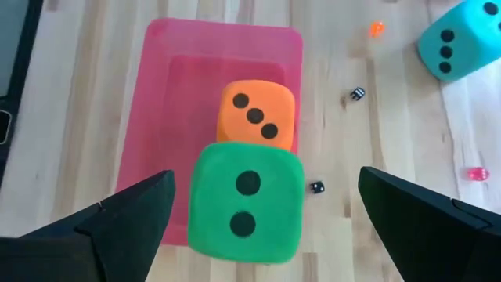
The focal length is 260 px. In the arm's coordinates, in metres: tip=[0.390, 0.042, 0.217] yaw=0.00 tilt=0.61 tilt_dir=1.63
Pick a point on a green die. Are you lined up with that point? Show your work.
Green die: pixel (244, 201)
Spot straight below the gripper: (267, 190)
Error right in the picture ~ -0.015 m
Error up in the picture ~ -0.007 m
Picture right, in the arm's axes = (cos(yaw), sin(yaw)) = (cos(0.00), sin(0.00)) = (1.000, 0.000)
Picture up, in the arm's axes = (-sin(yaw), cos(yaw)) = (0.000, 1.000)
Move = error right * picture right + error up * picture up = -0.015 * (1.000, 0.000) + (-0.007) * (0.000, 1.000) = (-0.015, -0.007) m
Target = tip + move = (0.390, 0.042) + (-0.015, -0.007) = (0.375, 0.035) m
Length of the move = sqrt((-0.015)**2 + (-0.007)**2) = 0.017 m
Lined up (within 0.02 m)? 0.017 < 0.02, so yes
